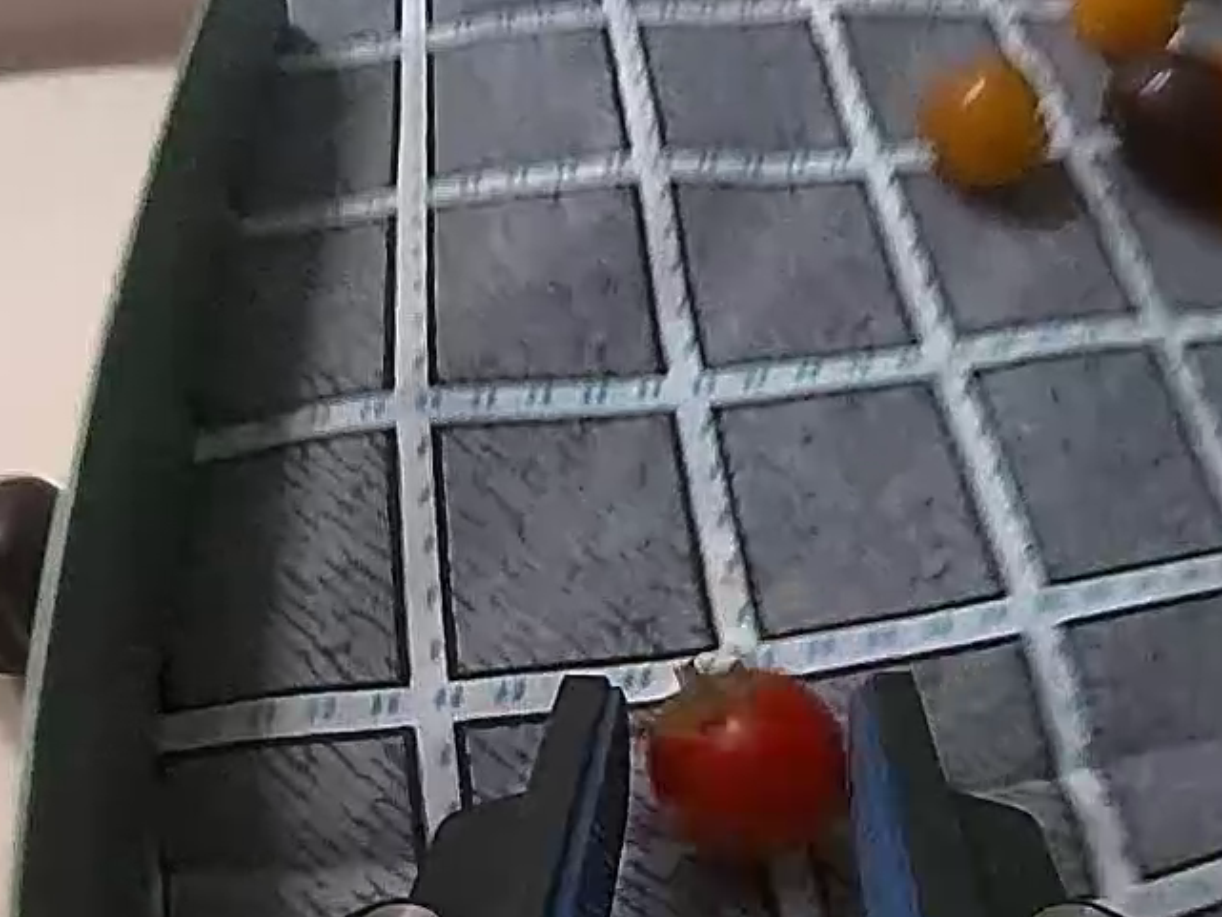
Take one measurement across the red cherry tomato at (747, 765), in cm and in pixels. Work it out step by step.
Physical size ≈ 2.2 cm
Edge pixels: (730, 668), (764, 862)
Apparent size = sqrt((764 - 730)^2 + (862 - 668)^2) = 197 px
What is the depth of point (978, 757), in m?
0.140
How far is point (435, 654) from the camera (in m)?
0.141
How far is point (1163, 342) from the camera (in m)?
0.181
